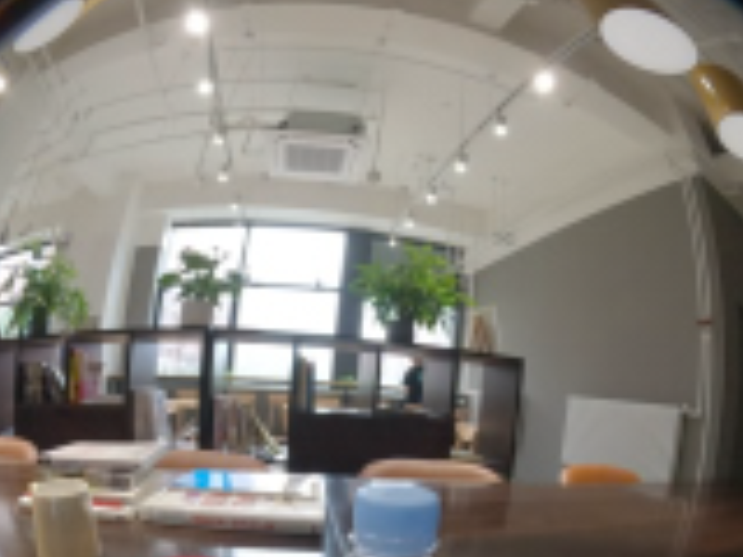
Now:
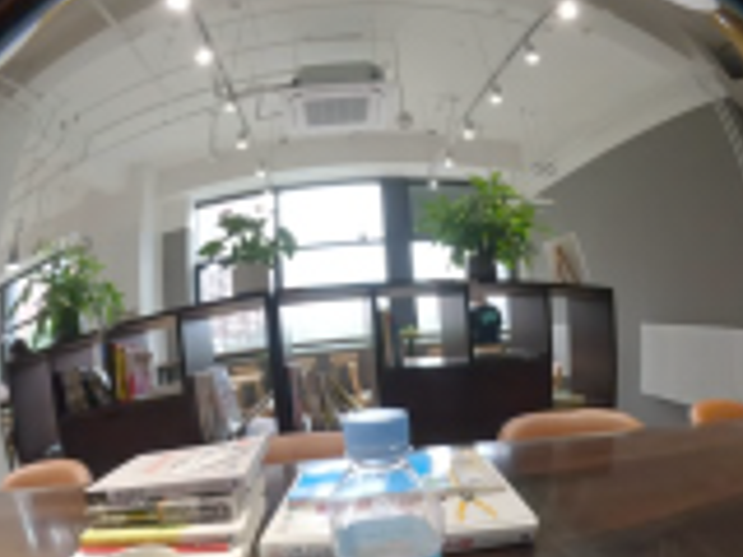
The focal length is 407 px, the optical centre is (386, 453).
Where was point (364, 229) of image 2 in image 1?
[320, 277]
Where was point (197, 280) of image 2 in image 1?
[159, 299]
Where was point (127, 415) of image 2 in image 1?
[74, 414]
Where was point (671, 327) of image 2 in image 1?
[597, 401]
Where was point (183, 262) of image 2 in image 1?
[150, 279]
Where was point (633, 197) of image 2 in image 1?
[582, 273]
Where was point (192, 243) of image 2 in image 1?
[161, 262]
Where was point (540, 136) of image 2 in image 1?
[507, 206]
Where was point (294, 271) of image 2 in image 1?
[250, 307]
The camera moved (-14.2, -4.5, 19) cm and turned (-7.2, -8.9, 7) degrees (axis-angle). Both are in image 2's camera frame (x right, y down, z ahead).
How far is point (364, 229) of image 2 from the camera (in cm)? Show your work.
In image 1: (320, 277)
Lens distortion: too large to triangulate
Depth ≈ 555.3 cm
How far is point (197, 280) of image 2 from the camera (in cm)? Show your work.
In image 1: (159, 299)
Lens distortion: too large to triangulate
Depth ≈ 555.5 cm
